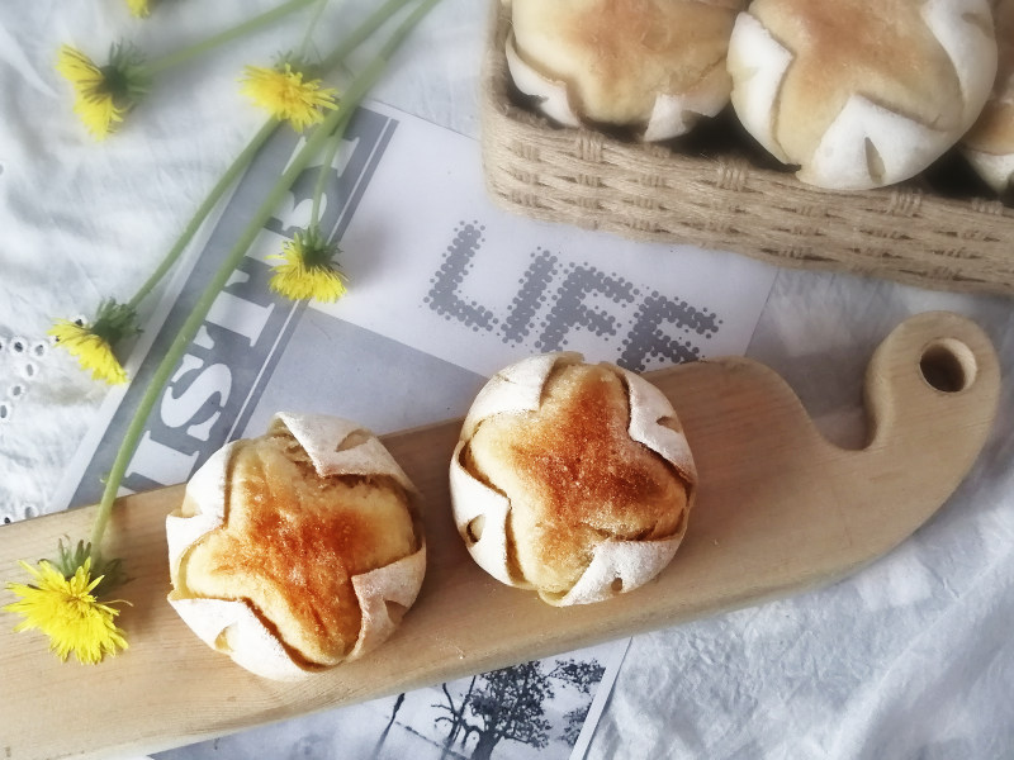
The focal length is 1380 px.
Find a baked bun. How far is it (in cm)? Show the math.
Location: (295, 546)
Endpoints: (207, 642), (387, 452)
Size in pixels = sqrt((387 - 207)^2 + (642 - 452)^2) = 262 px
Real size ≈ 7.8 cm
Depth = focal length * real size / size in pixels = 1380 * 7.8 / 262 = 41.1 cm
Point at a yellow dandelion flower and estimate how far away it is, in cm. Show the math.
Location: (288, 94)
Endpoints: (243, 79), (335, 108)
Size in pixels = sqrt((335 - 243)^2 + (108 - 79)^2) = 96 px
Real size ≈ 3.3 cm
Depth = focal length * real size / size in pixels = 1380 * 3.3 / 96 = 47.4 cm
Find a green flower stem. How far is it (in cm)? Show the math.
Location: (207, 208)
Endpoints: (131, 307), (275, 119)
Size in pixels = sqrt((275 - 131)^2 + (307 - 119)^2) = 237 px
Real size ≈ 8.4 cm
Depth = focal length * real size / size in pixels = 1380 * 8.4 / 237 = 48.9 cm
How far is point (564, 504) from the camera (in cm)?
41.1
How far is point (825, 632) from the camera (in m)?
0.478
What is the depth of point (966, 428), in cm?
45.7
